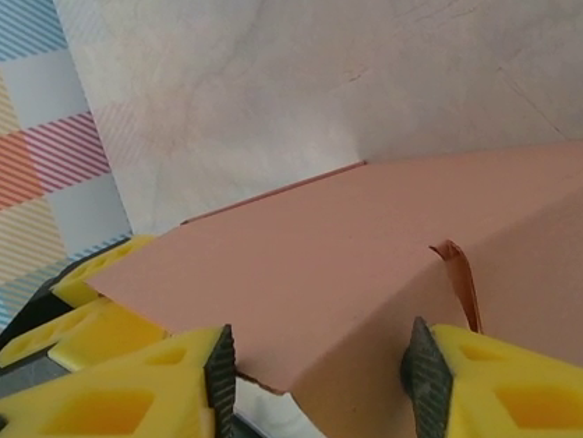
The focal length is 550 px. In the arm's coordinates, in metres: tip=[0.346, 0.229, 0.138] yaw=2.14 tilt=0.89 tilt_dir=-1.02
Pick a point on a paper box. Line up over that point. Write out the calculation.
Paper box: pixel (548, 248)
Going straight down, the gripper lands at: (337, 344)
Error right in the picture ~ 0.007 m
Error up in the picture ~ -0.003 m
Picture right, in the arm's axes = (cos(yaw), sin(yaw)) = (cos(2.14), sin(2.14)) = (-0.539, 0.842)
Picture up, in the arm's axes = (-sin(yaw), cos(yaw)) = (-0.842, -0.539)
Move = error right * picture right + error up * picture up = 0.007 * (-0.539, 0.842) + (-0.003) * (-0.842, -0.539) = (-0.001, 0.008) m
New position = tip + move = (0.346, 0.229) + (-0.001, 0.008) = (0.345, 0.237) m
Length of the move = sqrt((-0.001)**2 + 0.008**2) = 0.008 m
Lined up before moving (within 0.02 m)? 0.008 < 0.02, so yes
